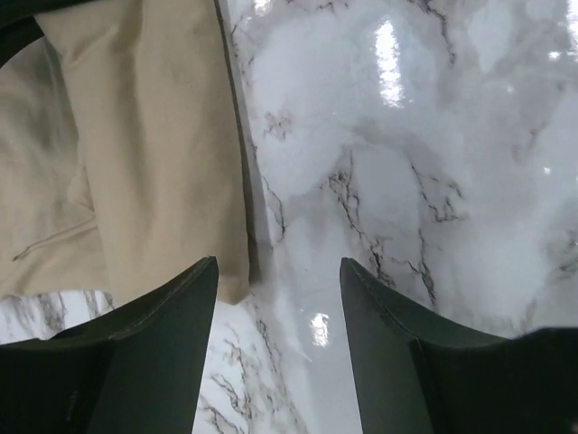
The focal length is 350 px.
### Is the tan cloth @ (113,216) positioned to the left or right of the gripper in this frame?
left

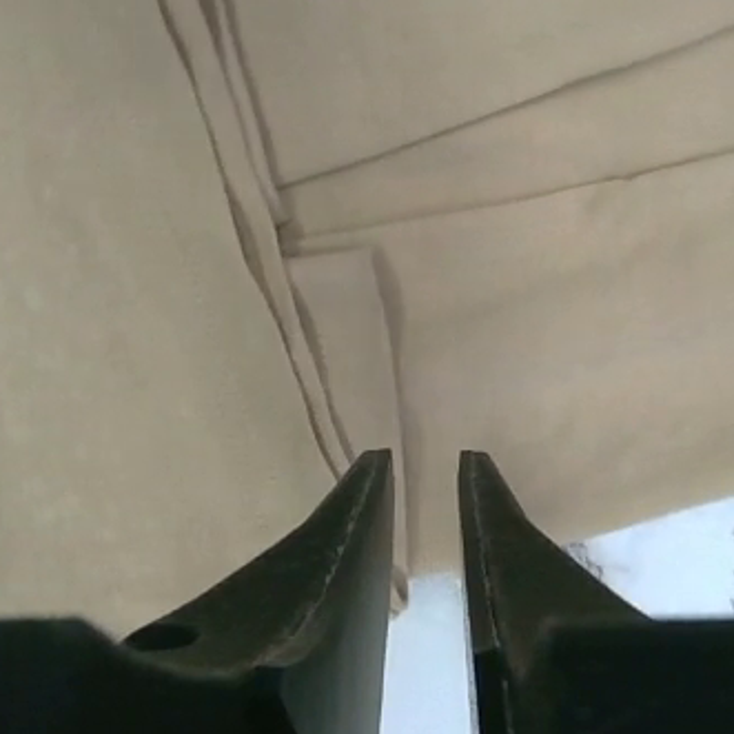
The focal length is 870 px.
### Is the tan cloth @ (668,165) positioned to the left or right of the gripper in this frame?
right

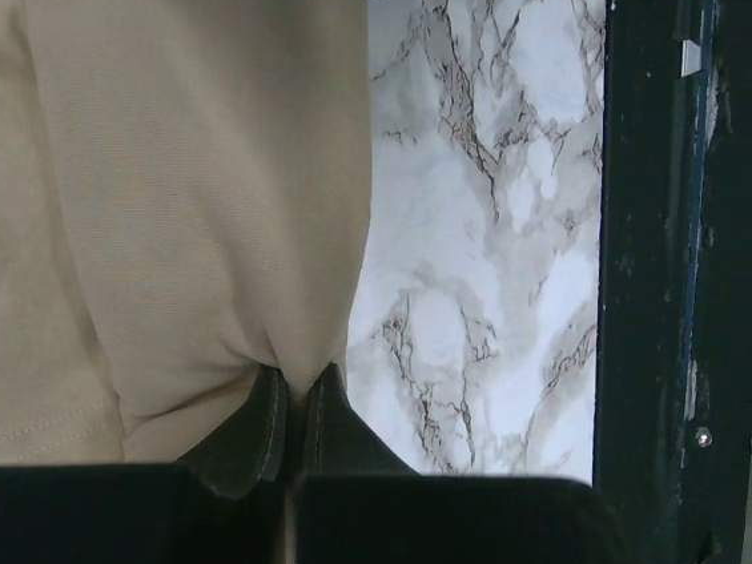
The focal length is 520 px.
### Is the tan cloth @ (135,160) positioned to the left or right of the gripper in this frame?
left

